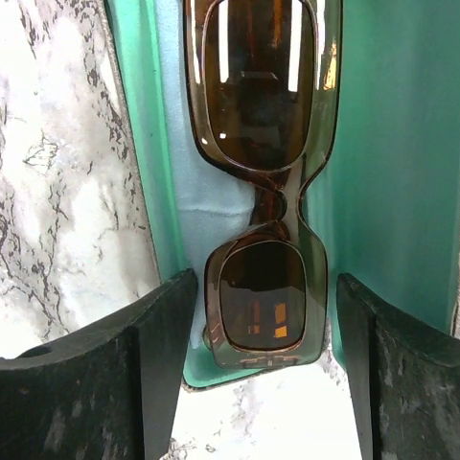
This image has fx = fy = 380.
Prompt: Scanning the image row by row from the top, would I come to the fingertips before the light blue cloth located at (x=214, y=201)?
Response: no

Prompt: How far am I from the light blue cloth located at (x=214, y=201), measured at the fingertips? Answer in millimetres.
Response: 37 mm

